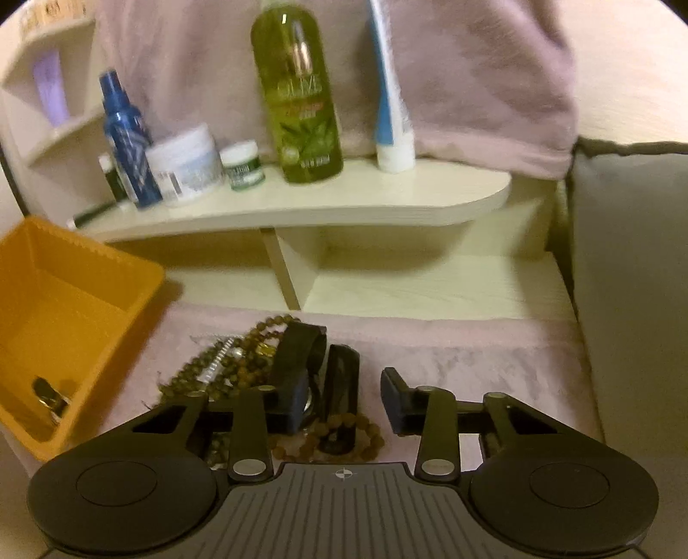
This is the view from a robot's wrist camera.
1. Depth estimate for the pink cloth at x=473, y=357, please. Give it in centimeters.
That's 17.5 cm.
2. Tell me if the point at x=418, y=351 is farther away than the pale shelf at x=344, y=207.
Yes.
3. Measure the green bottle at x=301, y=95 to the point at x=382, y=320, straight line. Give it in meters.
Close to 0.170 m.
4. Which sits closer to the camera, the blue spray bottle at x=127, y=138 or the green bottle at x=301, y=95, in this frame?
The nearer one is the green bottle.
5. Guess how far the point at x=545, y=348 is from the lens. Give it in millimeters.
It's roughly 163 mm from the lens.
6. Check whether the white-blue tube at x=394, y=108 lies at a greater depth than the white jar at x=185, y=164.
No.
